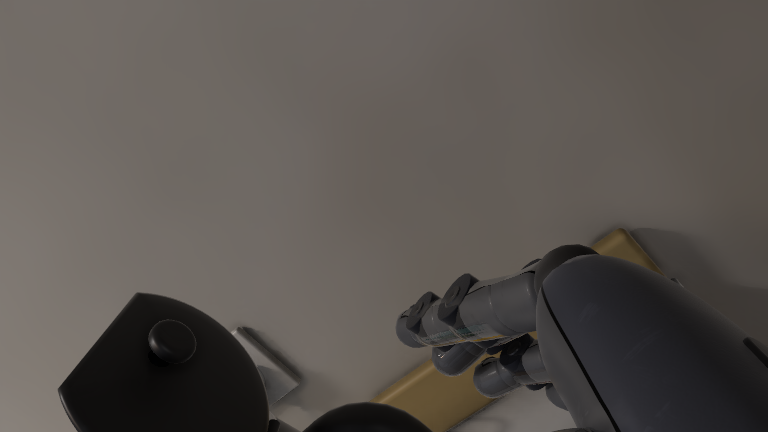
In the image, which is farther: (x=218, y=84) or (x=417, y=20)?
(x=218, y=84)

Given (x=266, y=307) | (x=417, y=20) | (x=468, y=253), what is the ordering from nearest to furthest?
(x=417, y=20) → (x=468, y=253) → (x=266, y=307)

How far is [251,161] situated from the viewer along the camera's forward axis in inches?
21.21

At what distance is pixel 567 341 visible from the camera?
11.3 cm

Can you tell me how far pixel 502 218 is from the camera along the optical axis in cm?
54.3

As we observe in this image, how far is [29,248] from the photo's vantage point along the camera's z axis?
0.593 metres

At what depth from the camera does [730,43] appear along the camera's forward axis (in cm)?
47.0

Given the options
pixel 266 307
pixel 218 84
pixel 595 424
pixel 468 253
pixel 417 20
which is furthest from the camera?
pixel 266 307

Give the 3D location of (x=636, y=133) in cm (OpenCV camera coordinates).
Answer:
(19.9, -6.5, 50.3)

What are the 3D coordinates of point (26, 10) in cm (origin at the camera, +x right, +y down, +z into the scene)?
(-27.9, -16.1, 50.0)

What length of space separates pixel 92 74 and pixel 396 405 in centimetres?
39.6

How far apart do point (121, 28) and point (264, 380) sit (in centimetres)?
34.3

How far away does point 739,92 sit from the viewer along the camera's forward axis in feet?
1.589

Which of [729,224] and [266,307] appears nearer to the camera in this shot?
[729,224]

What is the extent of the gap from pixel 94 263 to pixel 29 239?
0.203 ft

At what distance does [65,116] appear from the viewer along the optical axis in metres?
0.535

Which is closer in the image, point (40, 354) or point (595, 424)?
point (595, 424)

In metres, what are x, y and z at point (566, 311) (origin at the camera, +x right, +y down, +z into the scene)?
(0.034, 0.018, 0.118)

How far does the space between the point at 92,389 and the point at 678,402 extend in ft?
0.902

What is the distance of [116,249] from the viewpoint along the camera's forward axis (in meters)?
0.586

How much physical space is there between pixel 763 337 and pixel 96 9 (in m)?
0.627

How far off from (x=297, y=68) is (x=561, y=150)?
0.220 m

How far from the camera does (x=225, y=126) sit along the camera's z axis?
52.8 centimetres
